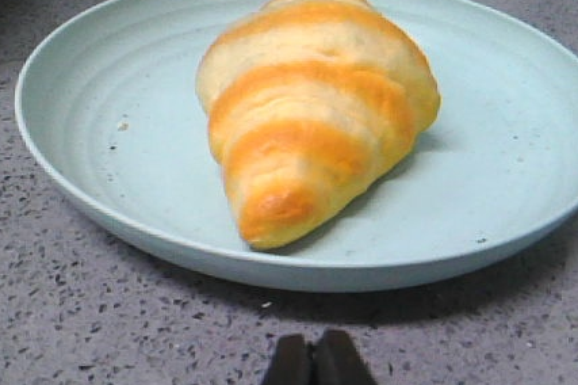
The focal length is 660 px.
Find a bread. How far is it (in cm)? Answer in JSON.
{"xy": [310, 111], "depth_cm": 19.6}
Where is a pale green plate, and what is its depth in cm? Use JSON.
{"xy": [516, 183], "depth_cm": 22.9}
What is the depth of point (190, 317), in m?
0.178
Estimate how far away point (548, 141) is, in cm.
24.4
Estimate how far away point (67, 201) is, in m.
0.213
